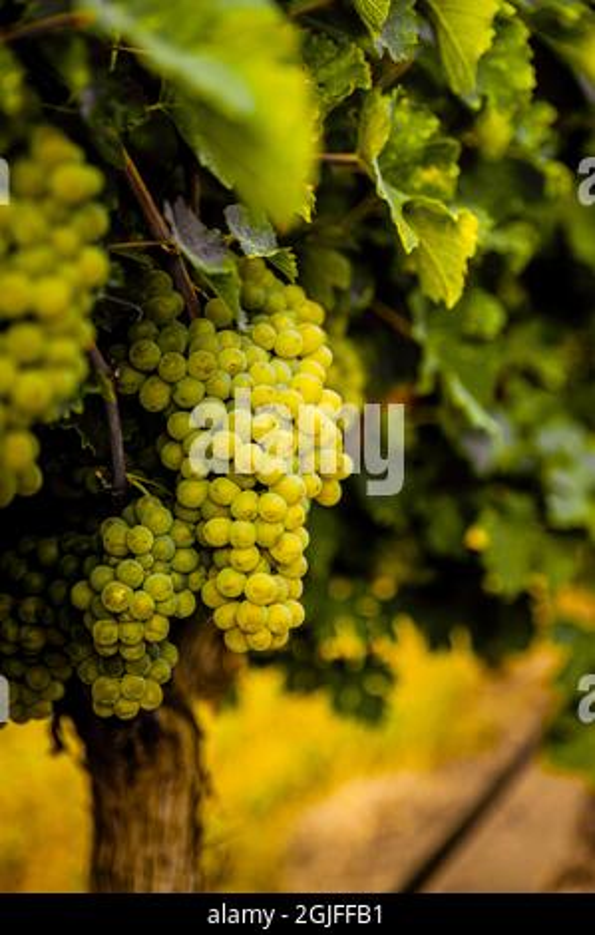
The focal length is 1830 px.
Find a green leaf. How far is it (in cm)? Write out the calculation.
Position in the image: (418, 189)
Edges: (377, 92), (456, 301)
Size in the image = sqrt((456 - 377)^2 + (301 - 92)^2) = 223 px
Physical size: about 11.2 cm
Distance = focal length * physical size / size in the image = 1830 * 11.2 / 223 = 91.9 cm
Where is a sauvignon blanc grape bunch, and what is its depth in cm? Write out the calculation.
Position in the image: (243, 452)
Edges: (243, 265), (271, 647)
Size in the image = sqrt((271 - 243)^2 + (647 - 265)^2) = 383 px
Physical size: about 17.2 cm
Distance = focal length * physical size / size in the image = 1830 * 17.2 / 383 = 82.2 cm
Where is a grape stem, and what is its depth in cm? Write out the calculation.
Position in the image: (162, 233)
Edges: (124, 150), (198, 315)
Size in the image = sqrt((198 - 124)^2 + (315 - 150)^2) = 181 px
Physical size: about 8.2 cm
Distance = focal length * physical size / size in the image = 1830 * 8.2 / 181 = 82.9 cm
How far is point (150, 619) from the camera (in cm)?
82.3
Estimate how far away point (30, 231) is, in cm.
70.6
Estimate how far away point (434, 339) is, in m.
1.17
